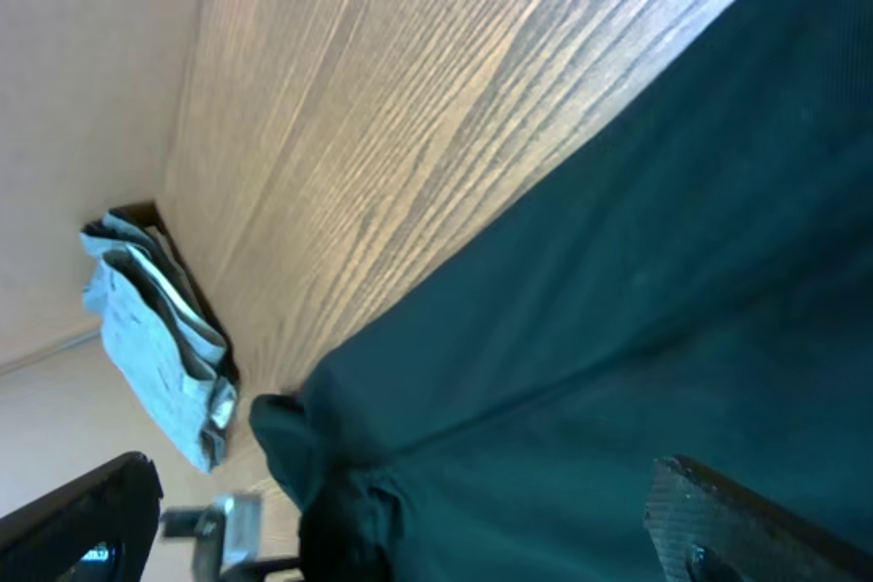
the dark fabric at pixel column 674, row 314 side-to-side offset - right by 0.105 meters
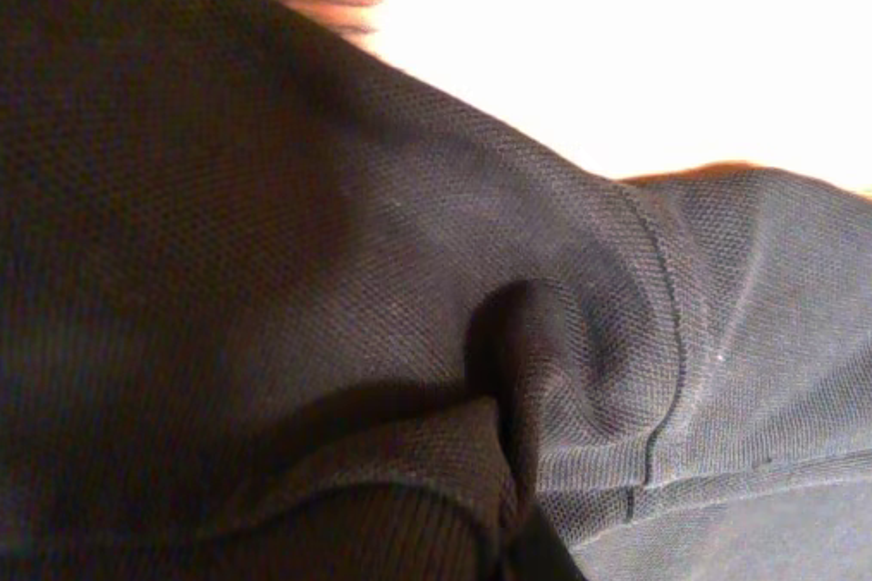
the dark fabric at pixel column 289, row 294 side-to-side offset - left by 0.025 meters
